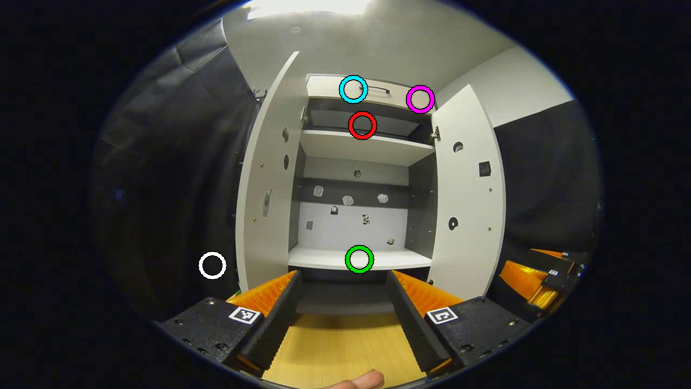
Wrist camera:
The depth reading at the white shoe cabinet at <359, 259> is 18.9 centimetres.
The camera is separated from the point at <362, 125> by 23.3 centimetres.
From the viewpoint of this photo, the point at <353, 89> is 16.9 centimetres away.
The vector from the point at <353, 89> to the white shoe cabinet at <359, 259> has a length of 23.0 centimetres.
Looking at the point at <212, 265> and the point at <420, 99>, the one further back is the point at <212, 265>.
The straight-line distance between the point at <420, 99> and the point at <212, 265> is 42.8 centimetres.
